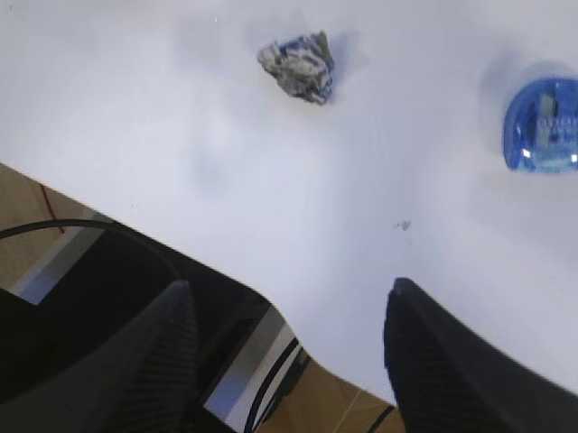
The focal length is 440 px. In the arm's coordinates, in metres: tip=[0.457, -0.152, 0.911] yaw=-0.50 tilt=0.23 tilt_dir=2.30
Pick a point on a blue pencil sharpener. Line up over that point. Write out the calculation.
Blue pencil sharpener: pixel (540, 125)
Spot straight below the gripper: (331, 172)
Gap right in the picture ≈ 0.089 m
Gap up in the picture ≈ 0.031 m
Picture right, in the arm's axes = (cos(yaw), sin(yaw)) = (cos(-0.50), sin(-0.50)) = (0.878, -0.479)
Picture up, in the arm's axes = (-sin(yaw), cos(yaw)) = (0.479, 0.878)
Move = gap right × picture right + gap up × picture up = 0.089 × (0.878, -0.479) + 0.031 × (0.479, 0.878) = (0.093, -0.015) m
Goal = tip + move = (0.457, -0.152) + (0.093, -0.015) = (0.550, -0.167) m
Distance to move = √(0.093² + (-0.015)²) = 0.094 m
Lined up already (within 0.02 m)? 0.094 ≥ 0.02, so no
